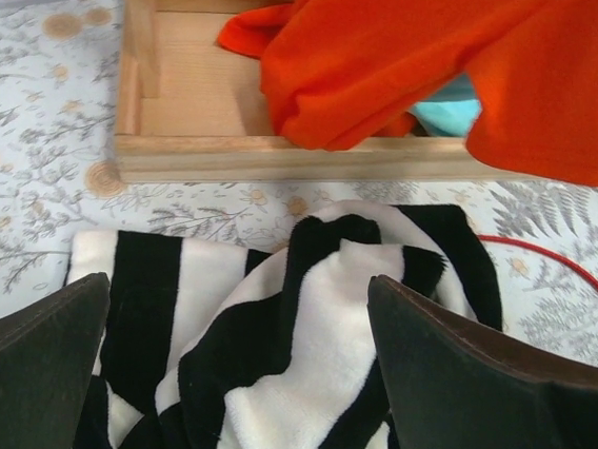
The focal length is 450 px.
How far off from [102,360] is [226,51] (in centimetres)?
33.8

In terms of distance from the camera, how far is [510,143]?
230 mm

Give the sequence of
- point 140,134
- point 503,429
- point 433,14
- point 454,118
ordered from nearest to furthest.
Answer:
point 503,429 < point 433,14 < point 140,134 < point 454,118

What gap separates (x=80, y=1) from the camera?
1.578 feet

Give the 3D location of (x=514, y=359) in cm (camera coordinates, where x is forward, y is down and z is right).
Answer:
(8.4, 2.4, 3.8)

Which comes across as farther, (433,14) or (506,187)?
(506,187)

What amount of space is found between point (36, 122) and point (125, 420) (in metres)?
0.285

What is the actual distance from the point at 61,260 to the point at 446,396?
0.339 meters

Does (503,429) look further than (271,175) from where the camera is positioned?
No

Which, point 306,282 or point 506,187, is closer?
point 306,282

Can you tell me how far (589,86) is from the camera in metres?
0.194

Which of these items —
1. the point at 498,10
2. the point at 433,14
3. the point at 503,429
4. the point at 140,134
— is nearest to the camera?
the point at 503,429

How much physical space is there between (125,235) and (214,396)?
0.163 m

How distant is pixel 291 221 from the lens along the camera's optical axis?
0.412 metres

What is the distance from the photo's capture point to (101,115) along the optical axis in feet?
1.375

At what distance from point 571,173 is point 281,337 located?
18.1 cm

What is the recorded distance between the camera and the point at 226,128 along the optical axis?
1.430 ft

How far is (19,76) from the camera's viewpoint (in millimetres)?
420

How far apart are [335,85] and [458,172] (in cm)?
18.8

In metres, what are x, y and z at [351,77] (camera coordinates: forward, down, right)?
(0.318, -0.101, 0.035)

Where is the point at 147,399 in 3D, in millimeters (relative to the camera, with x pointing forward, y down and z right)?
(308, 124, -107)

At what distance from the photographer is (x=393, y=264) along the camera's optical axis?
289mm

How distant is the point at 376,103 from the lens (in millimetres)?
285
